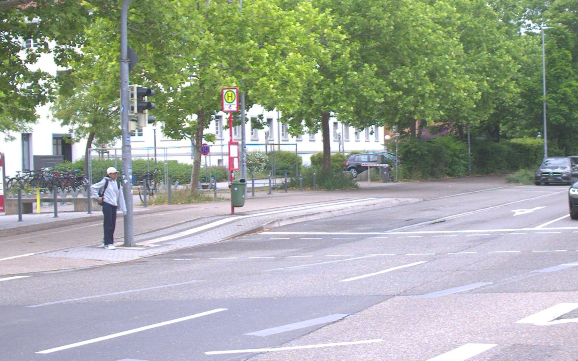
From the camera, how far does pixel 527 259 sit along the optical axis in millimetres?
18179

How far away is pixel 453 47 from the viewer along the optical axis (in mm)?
52161

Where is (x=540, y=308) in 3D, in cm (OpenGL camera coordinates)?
(254, -128, -1207)

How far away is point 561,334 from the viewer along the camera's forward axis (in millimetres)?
10284

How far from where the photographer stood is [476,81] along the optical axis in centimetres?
5210

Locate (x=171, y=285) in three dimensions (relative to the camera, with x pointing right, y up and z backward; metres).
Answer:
(-1.60, -1.42, -16.28)

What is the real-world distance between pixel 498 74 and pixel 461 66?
1275 cm

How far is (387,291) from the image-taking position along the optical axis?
14177mm

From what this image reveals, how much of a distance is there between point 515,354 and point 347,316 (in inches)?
117

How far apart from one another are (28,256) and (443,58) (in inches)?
1247

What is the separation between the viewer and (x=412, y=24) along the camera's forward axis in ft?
159

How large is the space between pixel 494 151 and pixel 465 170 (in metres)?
8.56

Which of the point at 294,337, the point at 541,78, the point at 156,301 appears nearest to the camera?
the point at 294,337

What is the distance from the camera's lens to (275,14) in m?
39.3

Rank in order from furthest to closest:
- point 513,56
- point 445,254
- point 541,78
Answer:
point 541,78 > point 513,56 > point 445,254

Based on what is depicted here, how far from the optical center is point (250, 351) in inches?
395

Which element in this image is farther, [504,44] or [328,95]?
[504,44]

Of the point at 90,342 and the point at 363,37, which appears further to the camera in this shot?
the point at 363,37

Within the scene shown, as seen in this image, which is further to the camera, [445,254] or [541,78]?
[541,78]

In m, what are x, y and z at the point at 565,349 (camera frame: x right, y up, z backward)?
(2.20, -1.34, -9.51)

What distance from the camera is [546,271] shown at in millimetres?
15794

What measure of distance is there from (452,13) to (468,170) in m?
18.0

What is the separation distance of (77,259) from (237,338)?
1187 centimetres
